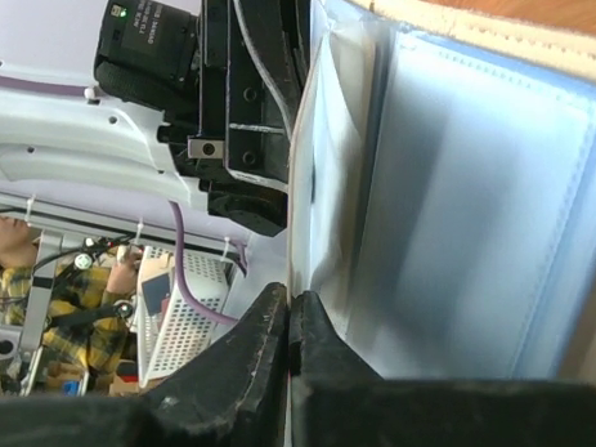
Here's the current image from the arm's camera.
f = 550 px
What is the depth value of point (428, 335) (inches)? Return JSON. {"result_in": 4.9}
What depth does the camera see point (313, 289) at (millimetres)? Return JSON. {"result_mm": 153}
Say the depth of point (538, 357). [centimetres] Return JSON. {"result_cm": 9.2}
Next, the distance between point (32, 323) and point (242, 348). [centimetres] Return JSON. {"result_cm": 89.1}
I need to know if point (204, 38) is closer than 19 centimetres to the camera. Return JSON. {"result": false}
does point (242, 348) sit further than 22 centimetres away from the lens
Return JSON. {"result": false}
